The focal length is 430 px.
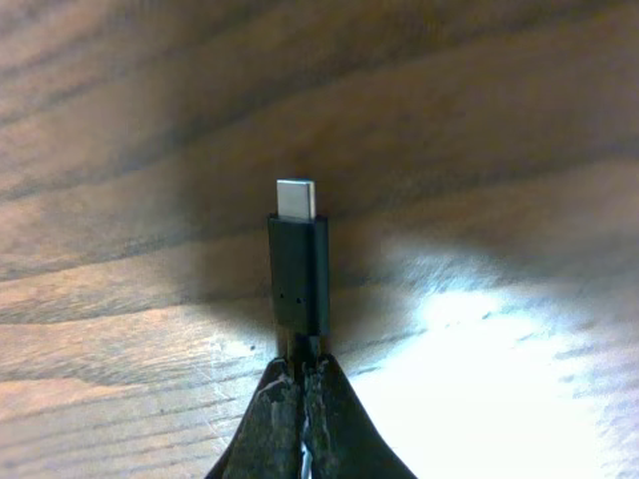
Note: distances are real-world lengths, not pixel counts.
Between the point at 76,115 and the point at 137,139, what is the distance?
1.4 cm

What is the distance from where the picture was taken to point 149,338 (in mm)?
104

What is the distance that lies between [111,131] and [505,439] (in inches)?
4.36

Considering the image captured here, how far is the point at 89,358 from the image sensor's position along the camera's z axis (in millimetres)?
109

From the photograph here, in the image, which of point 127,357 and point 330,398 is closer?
point 330,398

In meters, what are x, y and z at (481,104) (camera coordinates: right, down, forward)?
(0.028, -0.023, 0.076)

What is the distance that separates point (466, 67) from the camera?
2.93 inches

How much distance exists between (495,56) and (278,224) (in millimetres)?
48

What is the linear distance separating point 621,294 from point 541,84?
0.04 m

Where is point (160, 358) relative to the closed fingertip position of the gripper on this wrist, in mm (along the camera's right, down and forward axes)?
(-34, -4, 11)

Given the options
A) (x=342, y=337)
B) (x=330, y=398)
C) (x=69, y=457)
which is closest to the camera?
(x=330, y=398)

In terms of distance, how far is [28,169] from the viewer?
9.1cm

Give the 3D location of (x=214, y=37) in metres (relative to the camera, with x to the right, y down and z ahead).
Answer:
(-0.019, -0.037, 0.077)

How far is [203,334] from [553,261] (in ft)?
0.25

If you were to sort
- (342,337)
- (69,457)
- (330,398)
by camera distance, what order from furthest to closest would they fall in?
(69,457), (342,337), (330,398)

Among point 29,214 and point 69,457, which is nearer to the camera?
point 29,214

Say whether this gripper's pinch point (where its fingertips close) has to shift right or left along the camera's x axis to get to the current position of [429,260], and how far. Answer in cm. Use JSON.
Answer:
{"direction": "right", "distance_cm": 2.8}

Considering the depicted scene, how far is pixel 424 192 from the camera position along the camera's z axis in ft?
0.27

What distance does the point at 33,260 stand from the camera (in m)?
0.10

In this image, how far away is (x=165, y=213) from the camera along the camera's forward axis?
9.1cm

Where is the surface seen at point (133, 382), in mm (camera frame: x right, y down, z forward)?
(-49, 37, 110)

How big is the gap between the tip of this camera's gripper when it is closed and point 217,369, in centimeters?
2.1

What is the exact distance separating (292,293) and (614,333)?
6.5 centimetres

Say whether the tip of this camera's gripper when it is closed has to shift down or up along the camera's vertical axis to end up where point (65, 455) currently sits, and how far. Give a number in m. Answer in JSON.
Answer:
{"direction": "down", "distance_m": 0.031}

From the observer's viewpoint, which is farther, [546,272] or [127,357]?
[127,357]

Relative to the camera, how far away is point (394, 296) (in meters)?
0.09

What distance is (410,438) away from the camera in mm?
106
